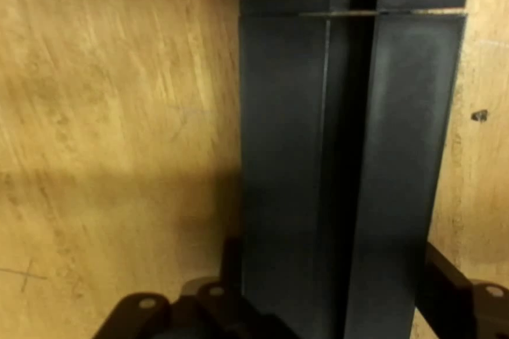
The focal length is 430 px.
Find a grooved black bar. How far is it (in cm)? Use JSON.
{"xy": [416, 38], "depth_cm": 11.8}
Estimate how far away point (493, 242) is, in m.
0.170
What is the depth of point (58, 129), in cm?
14.1
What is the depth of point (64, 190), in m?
0.149
